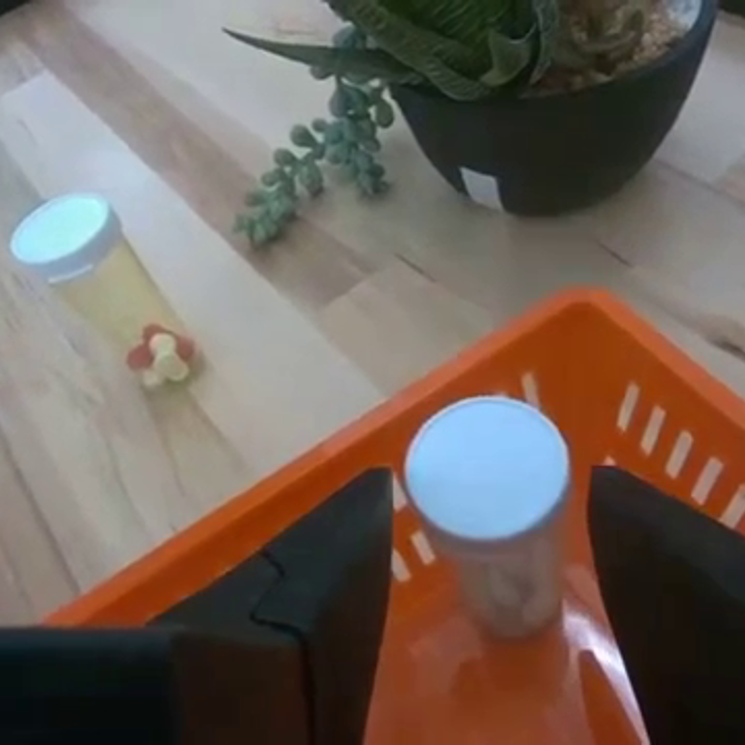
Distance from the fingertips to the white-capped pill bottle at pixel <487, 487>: 0.4 cm.
